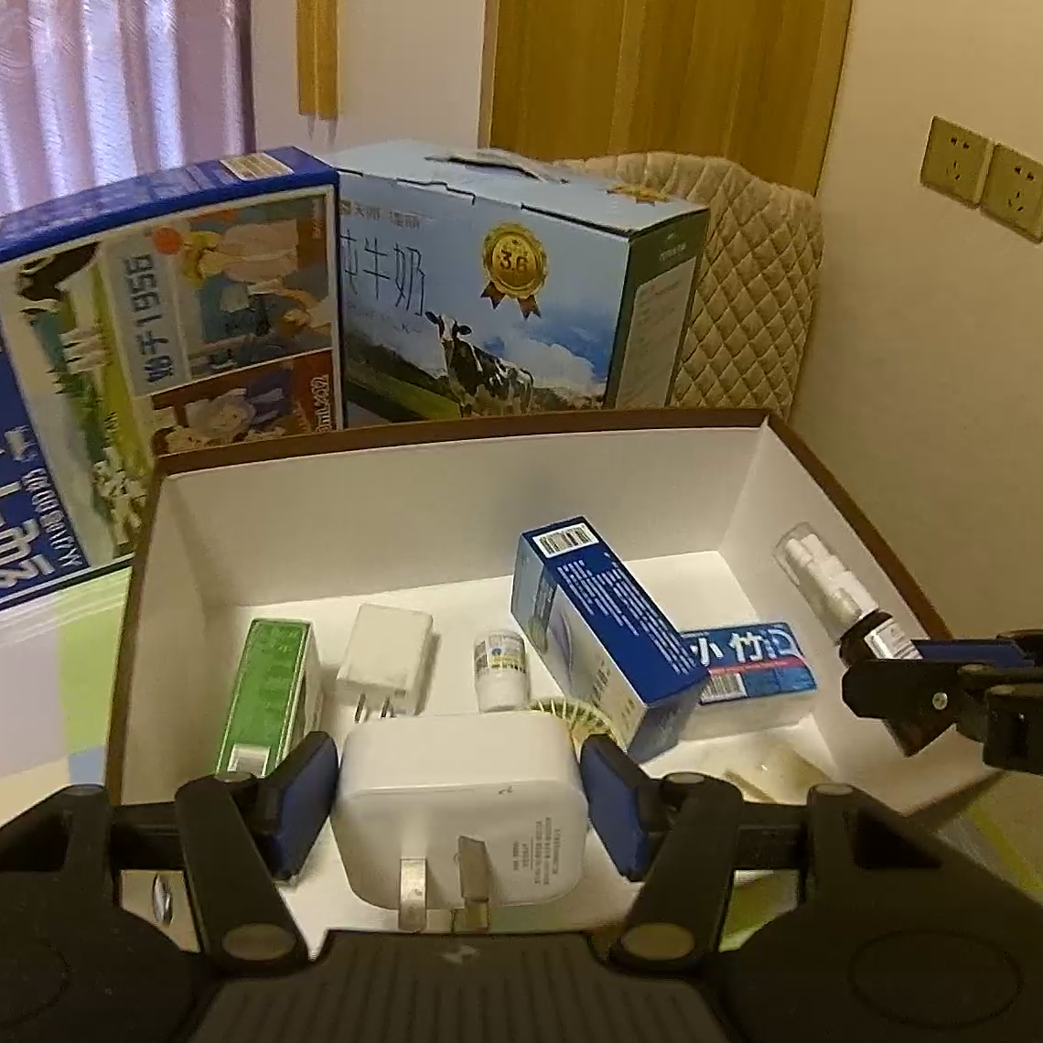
the small blue carton at pixel (580,607) long side (cm): 13
Euclidean the small green carton at pixel (281,682)–the box at pixel (47,348) (cm): 21
